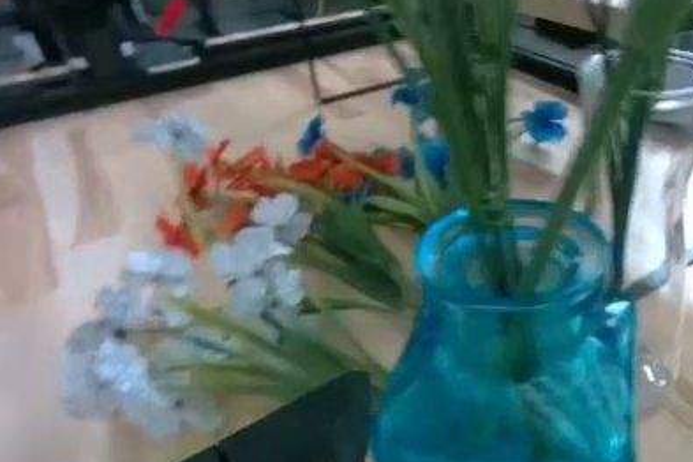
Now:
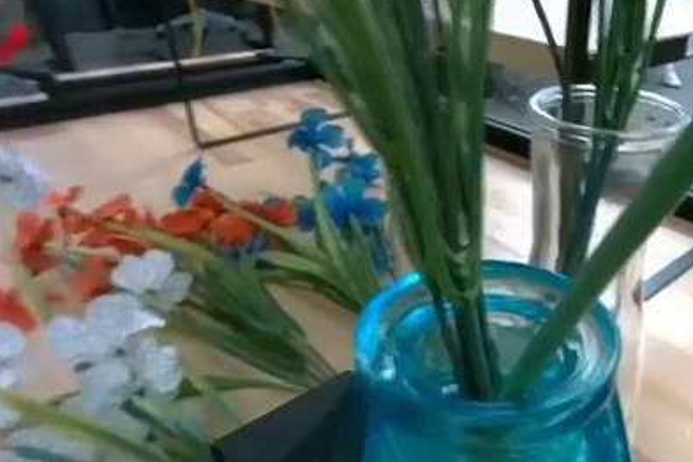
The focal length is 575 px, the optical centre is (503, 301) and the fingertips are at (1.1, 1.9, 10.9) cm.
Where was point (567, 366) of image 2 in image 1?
[569, 275]
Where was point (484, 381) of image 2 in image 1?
[511, 287]
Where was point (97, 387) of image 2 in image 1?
[243, 298]
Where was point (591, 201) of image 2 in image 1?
[633, 154]
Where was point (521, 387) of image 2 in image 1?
[532, 289]
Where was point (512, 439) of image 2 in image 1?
[527, 325]
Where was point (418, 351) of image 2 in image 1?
[465, 265]
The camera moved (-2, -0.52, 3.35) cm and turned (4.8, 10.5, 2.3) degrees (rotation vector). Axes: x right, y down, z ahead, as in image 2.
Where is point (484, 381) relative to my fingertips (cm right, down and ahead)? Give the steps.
Same point in image 1: (511, 287)
Lens distortion: small
Corrected for the turn = (511, 287) rotated by (-4.8, -10.5, -2.3) degrees = (405, 337)
Parallax in x = 405 - 484 = -79 px
Pixels from centre = 405 - 503 = -98 px
Depth = (focal length * move right - pixels from centre * move ahead) / parallax = (575 * (-2) - (-98) * 3.35) / (-79) = (-1150 - (-328.3)) / (-79) = -821.7 / (-79) = 10.4 cm
Right of the camera = (x - centre x) * depth / focal length = (484 - 503) * 10.4 / 575 = -0.3 cm
Down from the camera = (y - centre y) * depth / focal length = (381 - 301) * 10.4 / 575 = 1.4 cm
Offset = (right, down, depth) - fingertips = (-0.3, 1.4, 10.4) - (1.1, 1.9, 10.9) = (-1.4, -0.5, -0.5) cm
Between the fingers? yes
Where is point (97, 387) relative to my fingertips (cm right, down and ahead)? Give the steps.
Same point in image 1: (243, 298)
Lens distortion: small, but the point shifts too little to triangulate reliably
Depth by eye ~ 19.2 cm
Right of the camera = (x - centre x) * depth / focal length = (97 - 503) * 19.2 / 575 = -13.6 cm
Down from the camera = (y - centre y) * depth / focal length = (387 - 301) * 19.2 / 575 = 2.9 cm
Offset = (right, down, depth) - fingertips = (-13.6, 2.9, 19.2) - (1.1, 1.9, 10.9) = (-14.7, 1.0, 8.3) cm
Between the fingers? no
